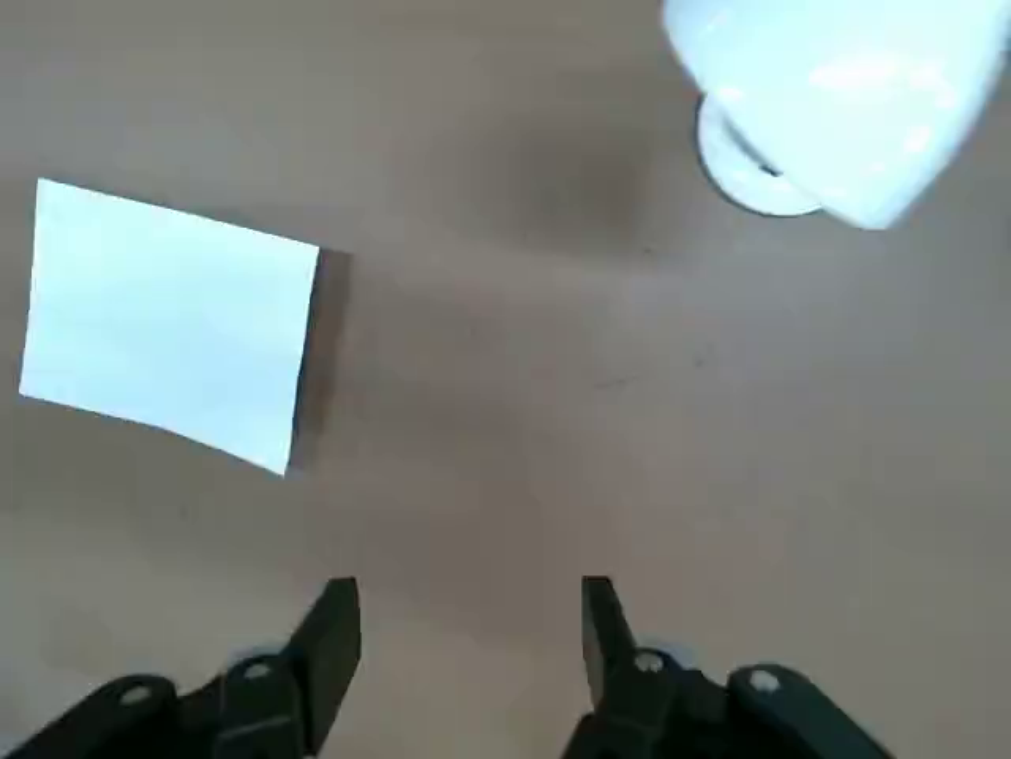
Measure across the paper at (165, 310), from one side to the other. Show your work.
Real span ~ 20.6 cm
Edges: (138, 421), (189, 216)
Span in the image = sqrt((189 - 138)**2 + (421 - 216)**2) = 211 px
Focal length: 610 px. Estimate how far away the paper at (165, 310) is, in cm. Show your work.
Distance = focal length * real span / span in the image = 610 * 20.6 / 211 = 59.6 cm
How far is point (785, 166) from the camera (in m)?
0.184
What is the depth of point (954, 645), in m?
0.515
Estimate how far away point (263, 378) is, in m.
0.567
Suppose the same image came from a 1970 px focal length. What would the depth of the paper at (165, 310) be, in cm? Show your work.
Distance = focal length * real span / span in the image = 1970 * 20.6 / 211 = 192.3 cm
